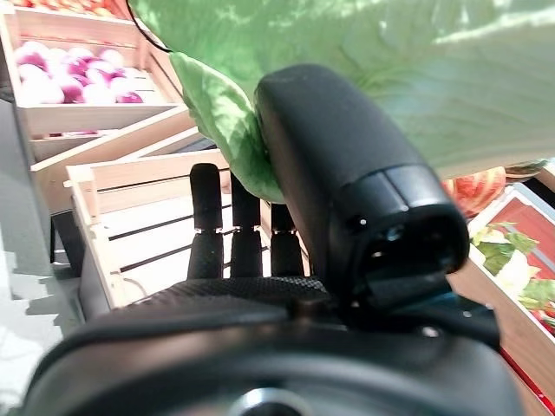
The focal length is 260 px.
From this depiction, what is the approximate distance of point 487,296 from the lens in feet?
1.18

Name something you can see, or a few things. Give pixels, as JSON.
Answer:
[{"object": "leaf", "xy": [389, 78]}]

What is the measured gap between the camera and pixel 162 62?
0.86 meters

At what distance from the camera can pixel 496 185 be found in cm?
42.2

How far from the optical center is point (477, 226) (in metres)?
0.44
